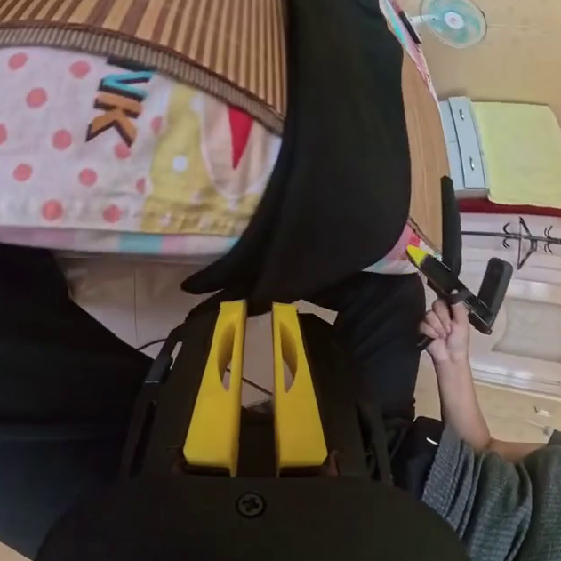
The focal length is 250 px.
Does the camera see the spot at pixel (x=88, y=301) at a greater distance than the spot at pixel (x=407, y=351)? Answer: Yes.
Tell me the distance between the camera and the spot at pixel (x=240, y=535). Reply in plain English. Answer: It's 1.3 inches away.
How far does the spot at pixel (x=341, y=524) lie from the point of view of this shot? Reply in plain English. Answer: 1.4 inches from the camera.
The spot at pixel (x=398, y=252) — depth? Reply in plain English. Answer: Its depth is about 18.6 inches.
What depth does the camera see the spot at pixel (x=400, y=403) at? Reply in plain English. Answer: I'd say 18.4 inches.
